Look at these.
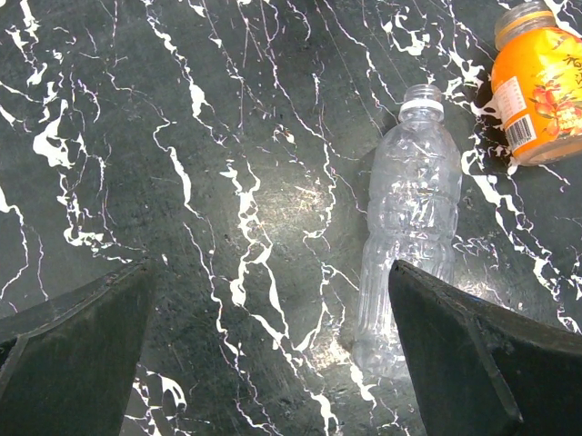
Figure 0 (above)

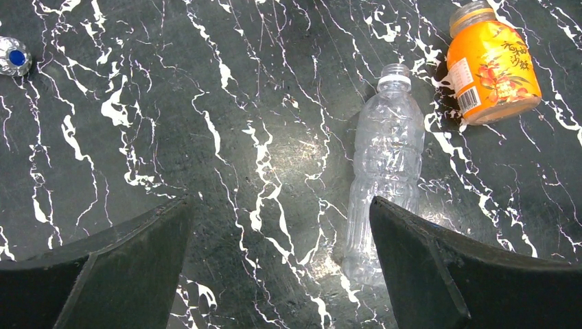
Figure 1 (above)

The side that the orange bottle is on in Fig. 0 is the right.
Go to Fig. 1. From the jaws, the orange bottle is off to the right as seen in the photo.
